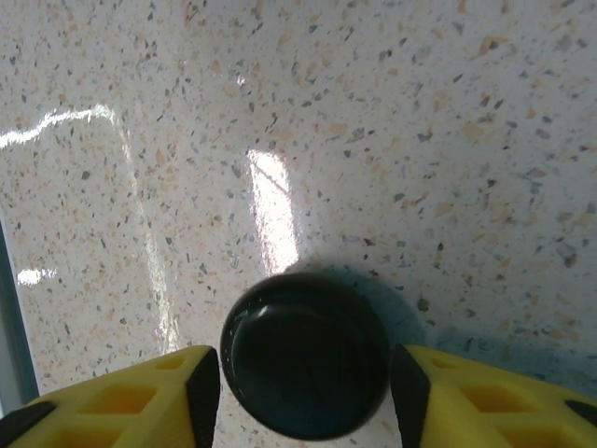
Query: Estimate how far the spot at pixel (436,36) lies from the spot at pixel (514,179) in the physical scene.
Result: 41mm.
Query: What is the depth value of the spot at pixel (343,152)?
Result: 105mm.
Query: Which is closer to the camera if you compare the spot at pixel (2,312) and the spot at pixel (247,427)?
Result: The spot at pixel (247,427).
Query: For the log: distance between the spot at pixel (260,51) and the spot at pixel (2,312)?
Result: 189mm.
Query: Where along the depth axis is the spot at pixel (436,36), counting from the camera?
Result: 91mm.
Query: does the camera sit more than 49mm from the spot at pixel (463,309)
Result: Yes.
